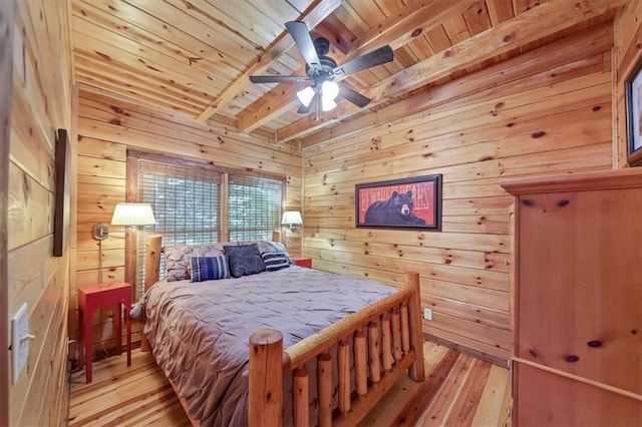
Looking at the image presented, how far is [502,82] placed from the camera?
2.34 m

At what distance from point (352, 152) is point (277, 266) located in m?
1.86

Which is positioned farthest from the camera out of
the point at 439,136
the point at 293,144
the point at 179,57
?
the point at 293,144

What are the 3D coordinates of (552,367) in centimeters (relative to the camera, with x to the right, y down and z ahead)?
(73, 48, 81)

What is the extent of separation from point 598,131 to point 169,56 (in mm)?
3414

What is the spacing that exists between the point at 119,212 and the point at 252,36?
190cm

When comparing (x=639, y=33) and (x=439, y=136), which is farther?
(x=439, y=136)

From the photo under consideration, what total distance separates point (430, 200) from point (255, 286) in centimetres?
199

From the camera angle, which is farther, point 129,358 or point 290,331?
point 129,358

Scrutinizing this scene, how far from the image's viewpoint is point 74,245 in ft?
7.69

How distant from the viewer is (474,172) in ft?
8.12

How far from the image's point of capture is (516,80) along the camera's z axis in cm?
227

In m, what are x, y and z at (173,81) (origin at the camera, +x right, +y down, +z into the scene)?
(-1.44, -1.29, 2.51)

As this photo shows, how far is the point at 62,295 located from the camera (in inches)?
63.6

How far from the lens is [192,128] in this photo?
3.15 m

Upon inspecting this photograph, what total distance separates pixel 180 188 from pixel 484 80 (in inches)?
134

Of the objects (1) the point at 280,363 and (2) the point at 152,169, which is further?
(2) the point at 152,169

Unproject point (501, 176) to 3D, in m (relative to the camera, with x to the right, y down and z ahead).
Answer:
(1.63, -0.33, 2.32)

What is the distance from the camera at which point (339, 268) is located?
3742mm

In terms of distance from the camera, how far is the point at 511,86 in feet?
7.54

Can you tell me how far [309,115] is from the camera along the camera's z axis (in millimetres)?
3506

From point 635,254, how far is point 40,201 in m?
1.72

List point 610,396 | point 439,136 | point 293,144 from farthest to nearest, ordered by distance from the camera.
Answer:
1. point 293,144
2. point 439,136
3. point 610,396
